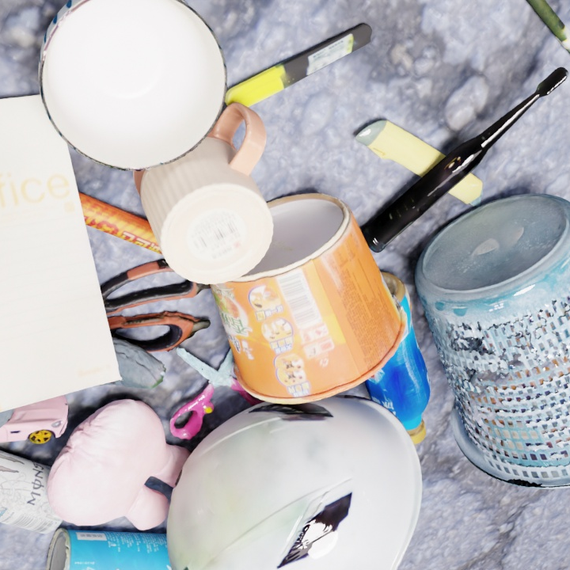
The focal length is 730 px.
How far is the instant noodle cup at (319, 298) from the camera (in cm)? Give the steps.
Edges: (269, 202), (362, 383)
Real span across the line of sight ≈ 16.3 cm
Span in the image = √((362 - 269)² + (383 - 202)²) = 203 px
Depth = focal length · real span / span in the image = 730 · 16.3 / 203 = 58.6 cm
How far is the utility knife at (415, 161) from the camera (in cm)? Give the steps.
Edges: (361, 129), (481, 194)
Real span across the line of sight ≈ 11.9 cm
Span in the image = √((481 - 361)² + (194 - 129)²) = 136 px
Depth = focal length · real span / span in the image = 730 · 11.9 / 136 = 63.9 cm
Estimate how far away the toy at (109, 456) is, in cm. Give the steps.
Edges: (52, 464), (184, 464)
Real span across the line of sight ≈ 12.2 cm
Span in the image = 184 - 52 = 132 px
Depth = focal length · real span / span in the image = 730 · 12.2 / 132 = 67.5 cm
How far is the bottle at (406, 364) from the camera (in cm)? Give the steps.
Edges: (382, 272), (418, 443)
Real span across the line of sight ≈ 17.4 cm
Span in the image = √((418 - 382)² + (443 - 272)²) = 175 px
Depth = focal length · real span / span in the image = 730 · 17.4 / 175 = 72.6 cm
